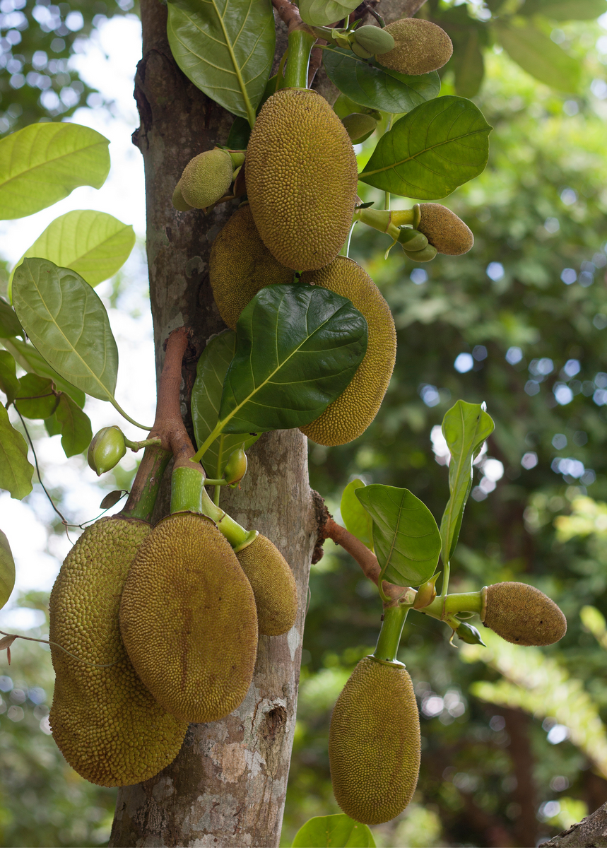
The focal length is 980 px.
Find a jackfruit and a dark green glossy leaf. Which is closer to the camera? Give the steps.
Jackfruit: pixel (110, 694), depth ≈ 83.3 cm
Dark green glossy leaf: pixel (463, 456), depth ≈ 108.8 cm
Compare the depths: 83.3 < 108.8
Answer: jackfruit
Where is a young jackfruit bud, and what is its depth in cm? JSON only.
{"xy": [522, 614], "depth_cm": 96.3}
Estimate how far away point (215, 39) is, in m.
1.04
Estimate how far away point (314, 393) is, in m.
0.94
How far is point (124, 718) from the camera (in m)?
0.84
